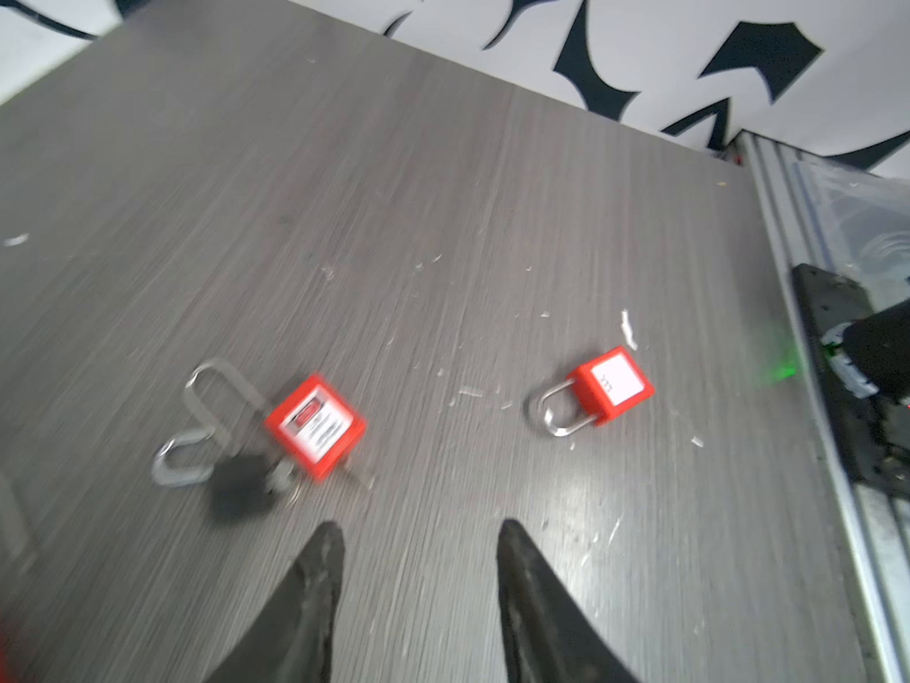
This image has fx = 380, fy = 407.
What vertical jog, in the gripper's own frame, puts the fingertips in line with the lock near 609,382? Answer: Down: 0.066 m
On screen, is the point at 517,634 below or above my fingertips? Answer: Below
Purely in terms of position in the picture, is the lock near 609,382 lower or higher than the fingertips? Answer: Higher
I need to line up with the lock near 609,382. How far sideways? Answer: Right: 0.138 m
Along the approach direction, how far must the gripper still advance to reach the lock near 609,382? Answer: Approx. 0.160 m
